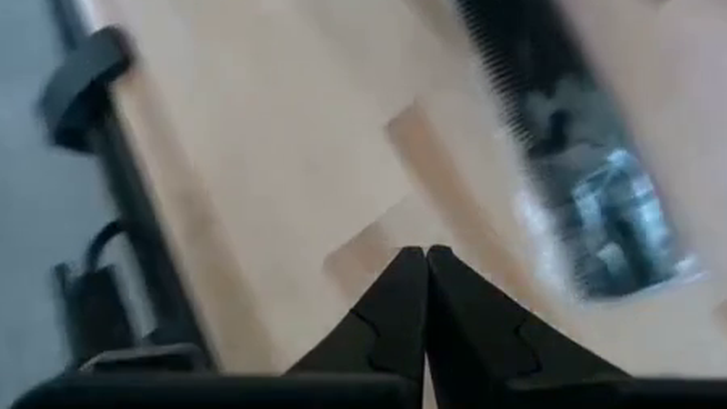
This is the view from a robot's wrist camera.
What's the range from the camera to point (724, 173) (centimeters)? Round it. About 13 centimeters
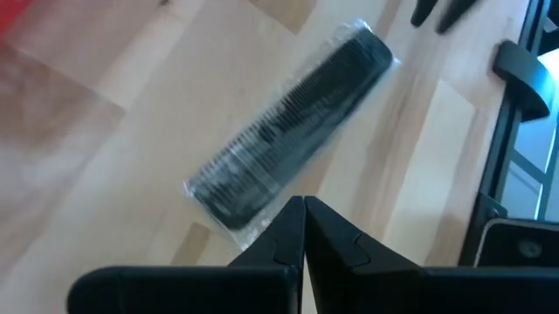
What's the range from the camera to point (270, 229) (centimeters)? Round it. About 8 centimeters
